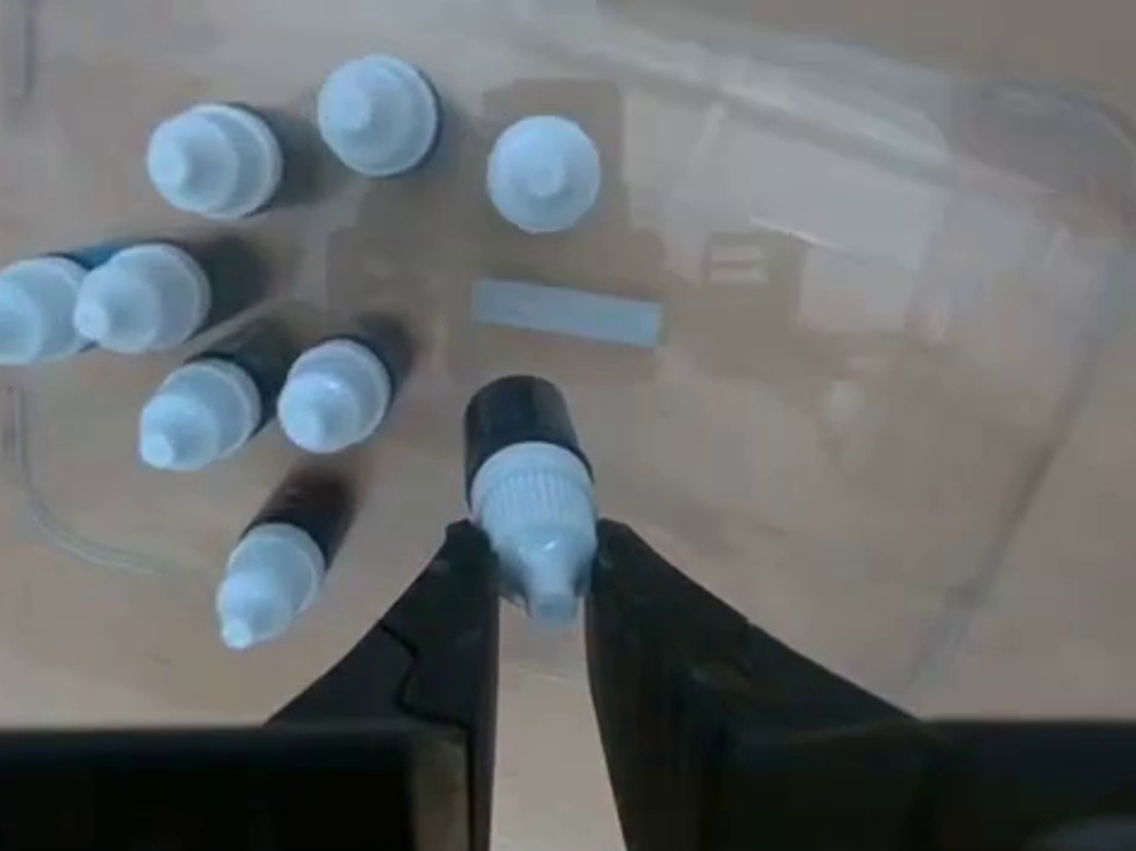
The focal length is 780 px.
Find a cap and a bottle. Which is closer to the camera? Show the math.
Cap: pixel (541, 169), depth ≈ 11.1 cm
Bottle: pixel (290, 543), depth ≈ 15.6 cm
Comparison: 11.1 < 15.6
Answer: cap
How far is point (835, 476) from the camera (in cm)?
17.5
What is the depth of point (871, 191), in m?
0.154
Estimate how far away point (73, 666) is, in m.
0.208
